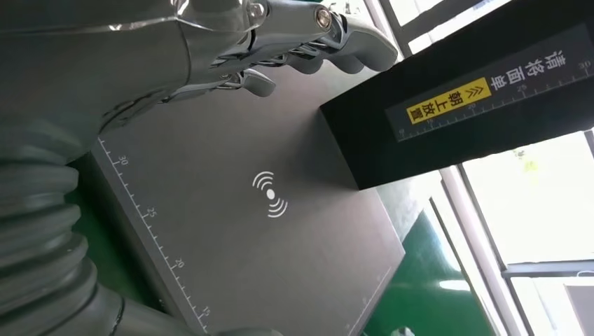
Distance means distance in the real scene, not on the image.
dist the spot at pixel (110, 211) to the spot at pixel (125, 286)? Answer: 0.04 m
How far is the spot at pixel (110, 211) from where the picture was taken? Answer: 0.17 m
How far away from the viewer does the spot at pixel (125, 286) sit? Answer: 0.17 m
